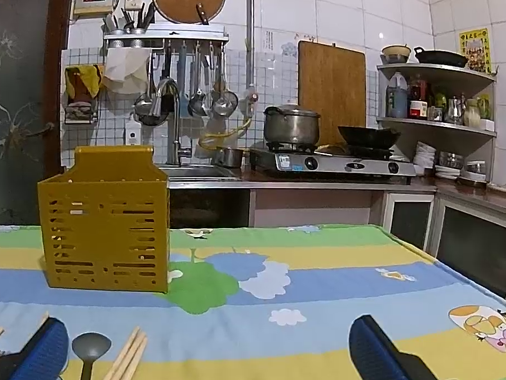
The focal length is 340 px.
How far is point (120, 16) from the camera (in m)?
1.42
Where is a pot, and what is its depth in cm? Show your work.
Pixel: (287, 124)
Opposite edges: (264, 122), (319, 126)
Apparent size = √((319 - 264)² + (126 - 122)²) = 55 px
Physical size ≈ 23.2 cm
Distance from the camera = focal length · physical size / apparent size = 340 · 23.2 / 55 = 143.4 cm
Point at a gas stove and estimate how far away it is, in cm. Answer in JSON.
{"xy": [271, 162], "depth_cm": 128.8}
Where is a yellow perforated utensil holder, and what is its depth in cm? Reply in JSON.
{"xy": [105, 210], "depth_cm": 36.9}
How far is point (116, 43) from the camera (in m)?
1.42
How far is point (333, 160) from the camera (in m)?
1.28
